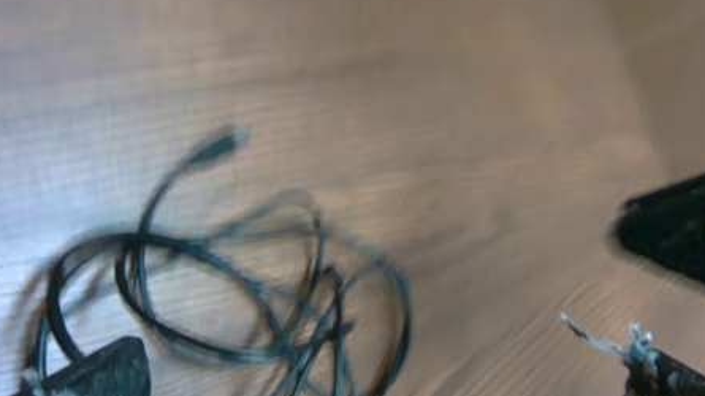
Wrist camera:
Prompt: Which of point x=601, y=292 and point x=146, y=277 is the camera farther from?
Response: point x=601, y=292

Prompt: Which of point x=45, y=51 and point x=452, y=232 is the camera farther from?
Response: point x=452, y=232

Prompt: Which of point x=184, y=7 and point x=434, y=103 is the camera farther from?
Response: point x=434, y=103

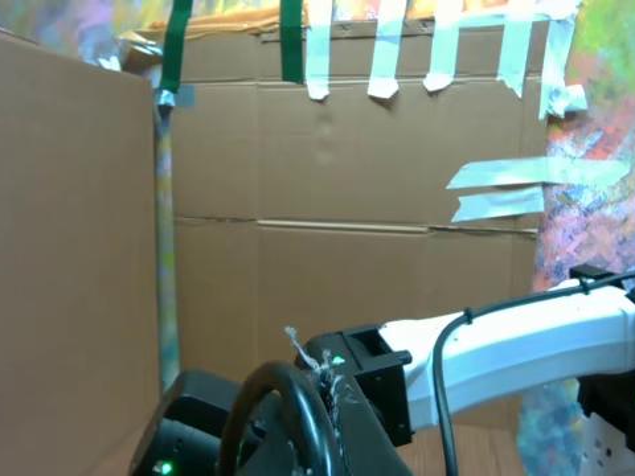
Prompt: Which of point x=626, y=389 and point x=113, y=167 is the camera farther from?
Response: point x=113, y=167

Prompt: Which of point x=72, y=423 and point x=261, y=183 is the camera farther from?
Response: point x=261, y=183

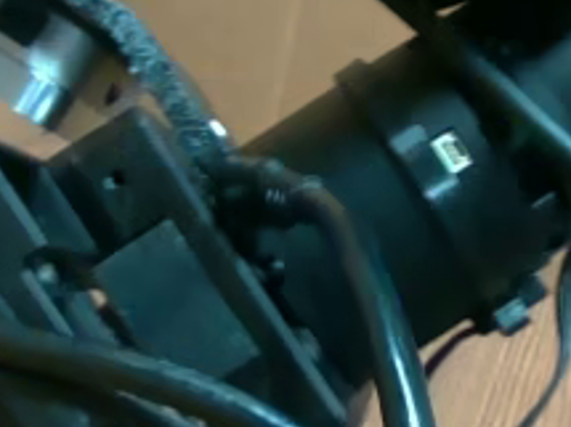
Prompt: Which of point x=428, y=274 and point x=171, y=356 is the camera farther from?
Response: point x=428, y=274

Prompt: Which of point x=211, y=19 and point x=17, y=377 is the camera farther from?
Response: point x=211, y=19

